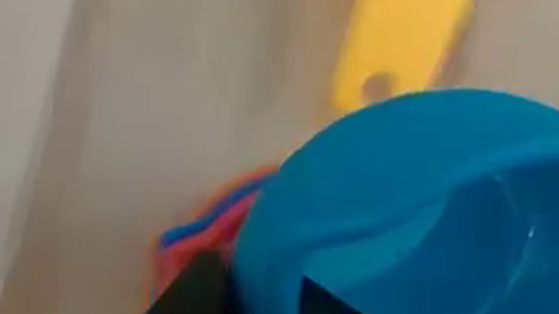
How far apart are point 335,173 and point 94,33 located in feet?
0.46

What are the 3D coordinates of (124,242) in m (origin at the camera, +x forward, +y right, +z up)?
(0.198, -0.048, -0.026)

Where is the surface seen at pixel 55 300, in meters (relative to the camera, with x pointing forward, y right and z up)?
(0.190, -0.068, -0.044)

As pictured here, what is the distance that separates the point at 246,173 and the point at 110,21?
0.215 feet

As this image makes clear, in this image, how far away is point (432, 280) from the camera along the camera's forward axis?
11.7 cm

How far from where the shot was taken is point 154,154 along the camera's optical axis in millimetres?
205

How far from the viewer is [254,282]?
0.08 meters

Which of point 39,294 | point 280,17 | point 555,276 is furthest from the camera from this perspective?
point 280,17

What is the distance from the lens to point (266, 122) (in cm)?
21.8

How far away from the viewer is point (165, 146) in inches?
8.12

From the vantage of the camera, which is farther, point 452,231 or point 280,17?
point 280,17

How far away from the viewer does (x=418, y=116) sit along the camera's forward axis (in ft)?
0.30

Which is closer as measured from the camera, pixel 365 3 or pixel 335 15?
pixel 365 3

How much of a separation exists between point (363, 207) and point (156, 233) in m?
0.13

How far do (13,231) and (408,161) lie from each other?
142 millimetres

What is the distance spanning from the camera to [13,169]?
190mm

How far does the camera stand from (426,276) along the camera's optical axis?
0.382 ft

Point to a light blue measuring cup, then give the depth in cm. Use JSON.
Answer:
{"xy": [547, 270], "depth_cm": 11.4}
